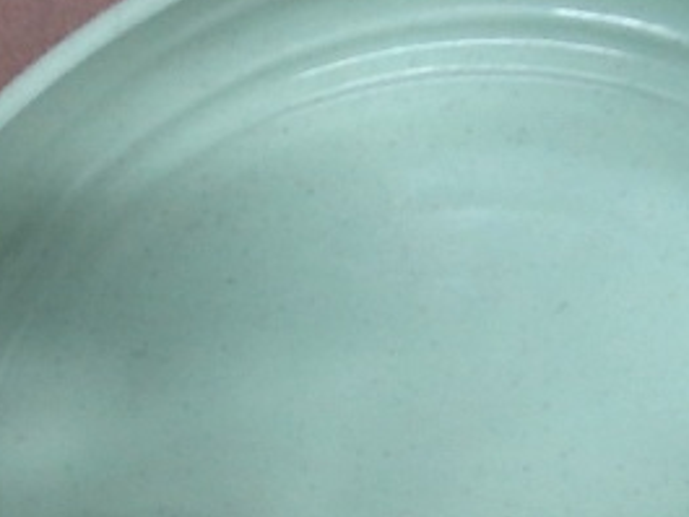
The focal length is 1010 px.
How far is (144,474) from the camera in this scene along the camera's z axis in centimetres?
15.0

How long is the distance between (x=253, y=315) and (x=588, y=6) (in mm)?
62

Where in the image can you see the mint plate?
(471, 24)

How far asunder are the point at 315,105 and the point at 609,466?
70 mm

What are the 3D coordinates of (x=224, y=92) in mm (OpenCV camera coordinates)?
(-17, -23, 140)

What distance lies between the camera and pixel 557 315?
0.15m

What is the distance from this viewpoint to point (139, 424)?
0.489 ft

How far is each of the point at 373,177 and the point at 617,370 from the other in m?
0.05

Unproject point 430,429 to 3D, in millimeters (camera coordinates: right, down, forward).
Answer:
(13, 26, 154)

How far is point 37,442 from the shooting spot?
0.483 feet

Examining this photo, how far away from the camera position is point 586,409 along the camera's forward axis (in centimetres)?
15.5

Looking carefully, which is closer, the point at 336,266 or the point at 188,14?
the point at 188,14

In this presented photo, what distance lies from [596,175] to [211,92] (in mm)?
56

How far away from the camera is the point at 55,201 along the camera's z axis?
0.448 feet

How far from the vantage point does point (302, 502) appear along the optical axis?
153 mm

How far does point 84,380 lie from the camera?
14.7cm
